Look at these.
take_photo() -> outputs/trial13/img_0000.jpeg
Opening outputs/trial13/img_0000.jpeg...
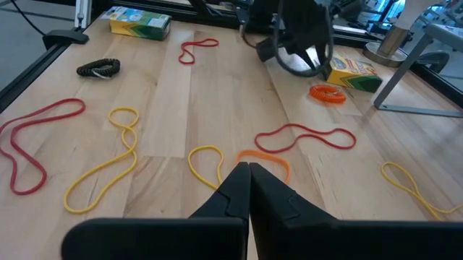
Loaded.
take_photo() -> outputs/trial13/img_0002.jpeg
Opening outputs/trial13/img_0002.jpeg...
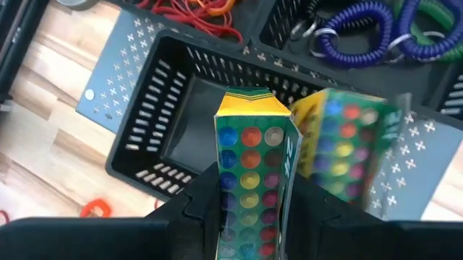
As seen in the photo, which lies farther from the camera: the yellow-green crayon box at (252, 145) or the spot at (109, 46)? The spot at (109, 46).
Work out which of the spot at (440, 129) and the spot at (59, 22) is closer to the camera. The spot at (440, 129).
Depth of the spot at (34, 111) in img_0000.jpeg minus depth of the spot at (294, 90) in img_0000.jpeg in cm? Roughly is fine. -13 cm.
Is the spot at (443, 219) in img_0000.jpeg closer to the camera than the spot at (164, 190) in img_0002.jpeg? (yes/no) No.
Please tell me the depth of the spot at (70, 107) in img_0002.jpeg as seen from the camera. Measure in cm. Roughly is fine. 40 cm.
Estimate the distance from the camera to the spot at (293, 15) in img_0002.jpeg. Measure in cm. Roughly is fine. 19 cm.
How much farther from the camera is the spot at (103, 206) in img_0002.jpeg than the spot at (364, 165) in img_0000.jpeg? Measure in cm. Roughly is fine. 9 cm.
